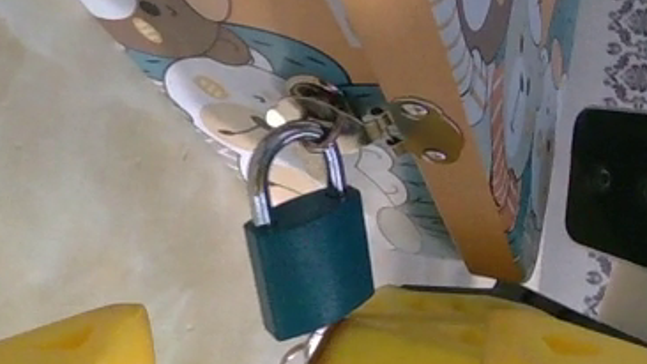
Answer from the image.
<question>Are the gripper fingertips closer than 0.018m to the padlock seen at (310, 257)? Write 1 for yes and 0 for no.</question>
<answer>0</answer>
